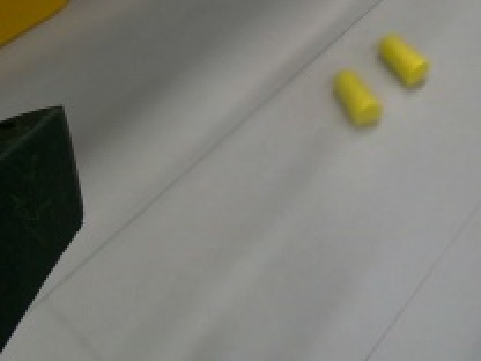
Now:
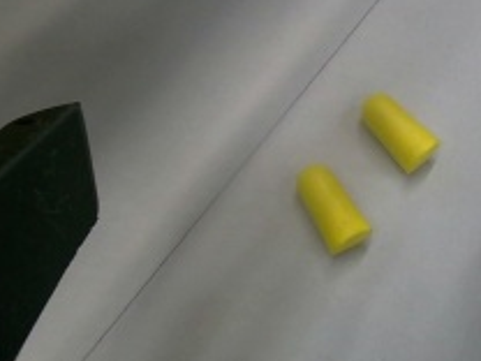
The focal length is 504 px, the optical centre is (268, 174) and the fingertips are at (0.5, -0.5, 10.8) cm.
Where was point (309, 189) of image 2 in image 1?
[340, 82]
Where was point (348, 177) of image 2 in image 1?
[366, 80]
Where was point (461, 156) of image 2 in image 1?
[446, 82]
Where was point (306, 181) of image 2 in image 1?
[338, 78]
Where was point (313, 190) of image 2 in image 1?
[343, 82]
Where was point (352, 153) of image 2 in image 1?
[370, 72]
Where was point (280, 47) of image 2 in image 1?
[324, 10]
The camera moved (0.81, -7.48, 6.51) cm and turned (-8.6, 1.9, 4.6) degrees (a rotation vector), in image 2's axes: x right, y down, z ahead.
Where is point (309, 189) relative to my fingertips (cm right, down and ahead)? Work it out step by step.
Same point in image 1: (340, 82)
Lens distortion: small
With the camera's turn undone = (340, 82) rotated by (8.6, -1.9, -4.6) degrees = (315, -3)
Parallax in y = -3 - 189 = -192 px
Pixels from centre = -3 - 174 = -177 px
Depth = (focal length * move down - pixels from centre * move ahead) / parallax = (504 * (-7.48) - (-177) * 6.51) / (-192) = (-3769.92 - (-1152.27)) / (-192) = -2617.65 / (-192) = 13.6 cm
Right of the camera = (x - centre x) * depth / focal length = (309 - 268) * 13.6 / 504 = 1.1 cm
Down from the camera = (y - centre y) * depth / focal length = (189 - 174) * 13.6 / 504 = 0.4 cm
From the fingertips = (right, down, depth) - fingertips = (1.1, 0.4, 13.6) - (0.5, -0.5, 10.8) = (0.6, 0.9, 2.8) cm
Between the fingers? no
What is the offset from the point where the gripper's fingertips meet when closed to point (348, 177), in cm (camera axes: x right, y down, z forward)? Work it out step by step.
Same point in image 1: (366, 80)
Lens distortion: small
With the camera's turn undone = (366, 80) rotated by (8.6, -1.9, -4.6) degrees = (341, -8)
Parallax in y = -8 - 177 = -185 px
Pixels from centre = -8 - 174 = -182 px
Depth = (focal length * move down - pixels from centre * move ahead) / parallax = (504 * (-7.48) - (-182) * 6.51) / (-185) = (-3769.92 - (-1184.82)) / (-185) = -2585.1 / (-185) = 14.0 cm
Right of the camera = (x - centre x) * depth / focal length = (348 - 268) * 14.0 / 504 = 2.2 cm
Down from the camera = (y - centre y) * depth / focal length = (177 - 174) * 14.0 / 504 = 0.1 cm
From the fingertips = (right, down, depth) - fingertips = (2.2, 0.1, 14.0) - (0.5, -0.5, 10.8) = (1.7, 0.6, 3.2) cm
Between the fingers? no
